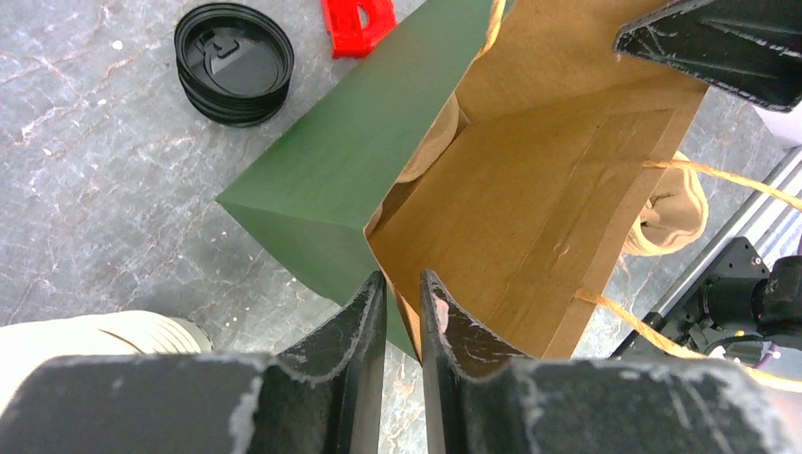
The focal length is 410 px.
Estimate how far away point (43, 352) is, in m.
0.146
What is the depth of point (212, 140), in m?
0.376
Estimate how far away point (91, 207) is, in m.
0.343
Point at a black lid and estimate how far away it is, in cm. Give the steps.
Pixel: (235, 57)
Endpoints: (177, 64), (292, 64)
Apparent span = 292 − 177 = 115 px
Real span ≈ 9.0 cm
Distance = focal length × real span ÷ apparent span = 410 × 9.0 ÷ 115 = 32.1 cm
